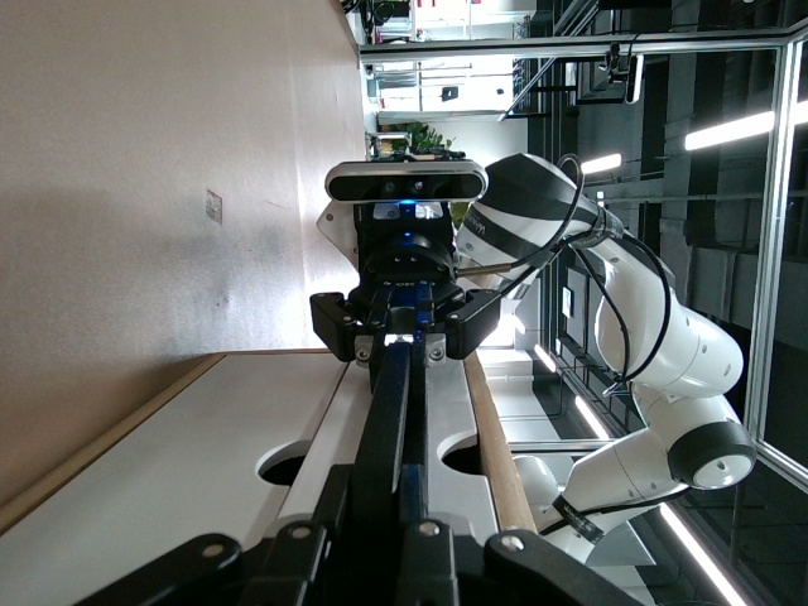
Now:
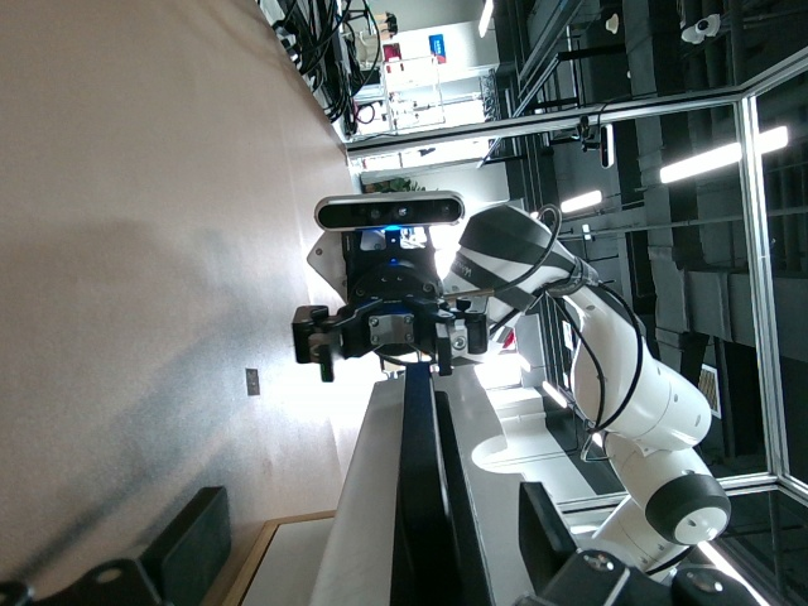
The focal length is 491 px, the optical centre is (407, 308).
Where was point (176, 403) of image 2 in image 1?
[114, 163]
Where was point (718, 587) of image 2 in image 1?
on the gripper
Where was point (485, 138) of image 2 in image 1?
[507, 56]
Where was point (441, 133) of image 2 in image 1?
[461, 45]
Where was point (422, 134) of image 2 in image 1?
[441, 44]
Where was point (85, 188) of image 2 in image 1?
out of view
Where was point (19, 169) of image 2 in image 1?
out of view
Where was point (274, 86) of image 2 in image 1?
out of view
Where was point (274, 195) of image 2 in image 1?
[267, 38]
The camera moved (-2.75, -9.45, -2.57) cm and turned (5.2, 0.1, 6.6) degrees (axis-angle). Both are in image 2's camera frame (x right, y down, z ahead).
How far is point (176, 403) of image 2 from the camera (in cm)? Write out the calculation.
Match in image 1: (114, 163)
Lens distortion: small
Without the rotation = (114, 163) rotated by (-5.2, -0.1, -6.6) degrees = (107, 244)
Disparity in y = 244 - 403 = -159 px
Pixels from centre = 244 - 308 = -64 px
Depth = (focal length · move down - pixels from centre · move ahead) / disparity = (491 · (-9.45) - (-64) · (-2.57)) / (-159) = (-4639.95 - 164.48) / (-159) = -4804.43 / (-159) = 30.2 cm
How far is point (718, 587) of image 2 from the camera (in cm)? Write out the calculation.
Match in image 1: it moves with the camera, so can't triangulate
Estimated depth ≈ 9.2 cm
